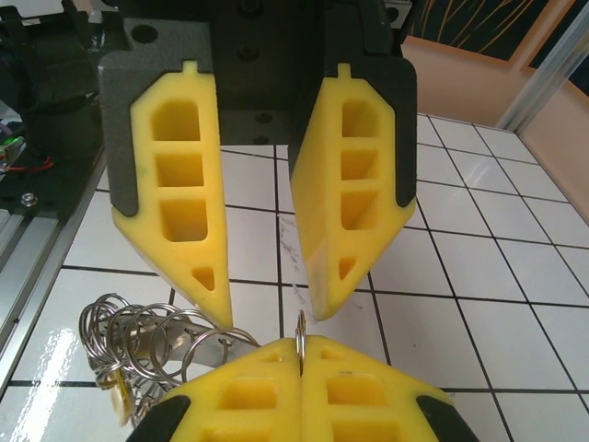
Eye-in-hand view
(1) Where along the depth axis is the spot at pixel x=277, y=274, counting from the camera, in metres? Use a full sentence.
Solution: The distance between the lens and the spot at pixel x=277, y=274 is 0.369 m.
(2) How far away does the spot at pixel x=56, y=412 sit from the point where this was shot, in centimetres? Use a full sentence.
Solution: The depth of the spot at pixel x=56, y=412 is 24.9 cm.
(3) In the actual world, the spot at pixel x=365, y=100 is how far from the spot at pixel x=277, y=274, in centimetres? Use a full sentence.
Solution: The estimated distance from the spot at pixel x=277, y=274 to the spot at pixel x=365, y=100 is 28.7 cm.
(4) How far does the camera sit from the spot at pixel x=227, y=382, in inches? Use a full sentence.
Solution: In this image, the depth of the spot at pixel x=227, y=382 is roughly 2.7 in.
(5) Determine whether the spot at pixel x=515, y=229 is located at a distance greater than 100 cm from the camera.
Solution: No.
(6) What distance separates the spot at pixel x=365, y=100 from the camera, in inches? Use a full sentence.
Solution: In this image, the depth of the spot at pixel x=365, y=100 is roughly 3.8 in.
